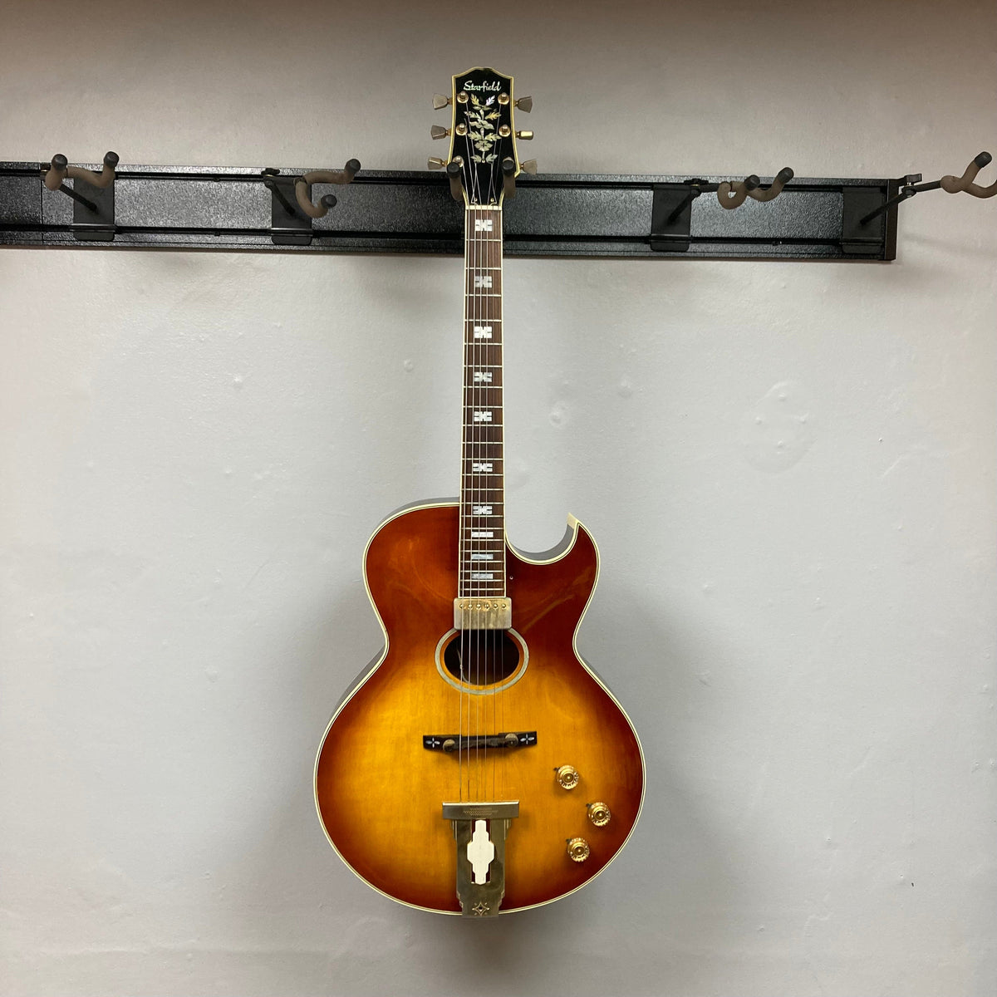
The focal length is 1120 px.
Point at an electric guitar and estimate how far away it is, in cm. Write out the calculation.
Position in the image: (477, 643)
Edges: (477, 912), (483, 69)
Size in the image = √((483 - 477)² + (912 - 69)²) = 843 px
Physical size ≈ 99.9 cm
Distance = focal length × physical size / size in the image = 1120 × 99.9 / 843 = 132.7 cm
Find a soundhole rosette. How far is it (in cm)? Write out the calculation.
Position in the image: (482, 660)
Edges: (435, 661), (528, 659)
Size in the image = √((528 - 435)² + (661 - 659)²) = 93 px
Physical size ≈ 11.0 cm
Distance = focal length × physical size / size in the image = 1120 × 11.0 / 93 = 132.5 cm
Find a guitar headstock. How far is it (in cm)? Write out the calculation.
Position in the image: (483, 135)
Edges: (479, 69), (485, 204)
Size in the image = √((485 - 479)² + (204 - 69)²) = 135 px
Physical size ≈ 16.3 cm
Distance = focal length × physical size / size in the image = 1120 × 16.3 / 135 = 135.2 cm
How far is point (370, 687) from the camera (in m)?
1.31
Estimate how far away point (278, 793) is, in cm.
151.5
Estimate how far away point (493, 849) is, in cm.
131.0
